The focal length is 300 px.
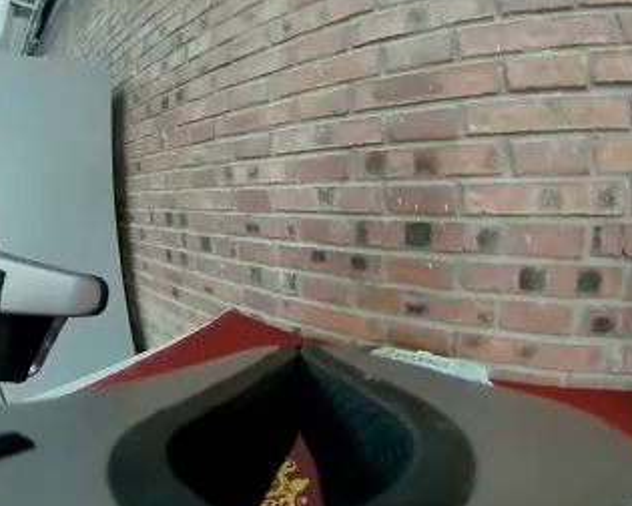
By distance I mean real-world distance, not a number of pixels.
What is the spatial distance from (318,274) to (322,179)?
18.4 centimetres

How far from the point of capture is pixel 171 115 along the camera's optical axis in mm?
752

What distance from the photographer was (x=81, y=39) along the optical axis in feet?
3.605

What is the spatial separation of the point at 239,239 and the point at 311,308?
23.3 centimetres

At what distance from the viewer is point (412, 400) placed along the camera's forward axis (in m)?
0.072

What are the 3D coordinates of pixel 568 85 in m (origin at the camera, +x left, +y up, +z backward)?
(-0.349, 0.210, -0.304)

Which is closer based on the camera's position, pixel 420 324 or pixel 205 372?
pixel 205 372

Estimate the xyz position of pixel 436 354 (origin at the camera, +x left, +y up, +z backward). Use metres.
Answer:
(-0.205, -0.177, -0.503)

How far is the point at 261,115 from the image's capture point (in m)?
0.583

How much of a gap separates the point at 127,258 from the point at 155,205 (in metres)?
0.346

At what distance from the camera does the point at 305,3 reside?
46.4 cm

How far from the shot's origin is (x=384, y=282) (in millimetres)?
526

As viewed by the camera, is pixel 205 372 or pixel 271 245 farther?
pixel 271 245

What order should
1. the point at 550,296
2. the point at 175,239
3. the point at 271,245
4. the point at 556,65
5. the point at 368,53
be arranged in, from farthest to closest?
the point at 175,239, the point at 271,245, the point at 368,53, the point at 550,296, the point at 556,65

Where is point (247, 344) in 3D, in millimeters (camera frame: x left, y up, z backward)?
(136, -188, -607)

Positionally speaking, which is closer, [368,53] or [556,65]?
[556,65]

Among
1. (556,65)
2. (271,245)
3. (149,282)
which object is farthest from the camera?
(149,282)

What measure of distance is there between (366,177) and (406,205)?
0.083m

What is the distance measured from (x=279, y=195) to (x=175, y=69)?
1.719ft

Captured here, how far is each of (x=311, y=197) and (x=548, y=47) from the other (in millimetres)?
459

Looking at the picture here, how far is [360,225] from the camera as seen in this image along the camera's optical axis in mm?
526

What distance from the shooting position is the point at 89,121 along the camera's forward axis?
0.787 m

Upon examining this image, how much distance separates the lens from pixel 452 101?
1.298 feet
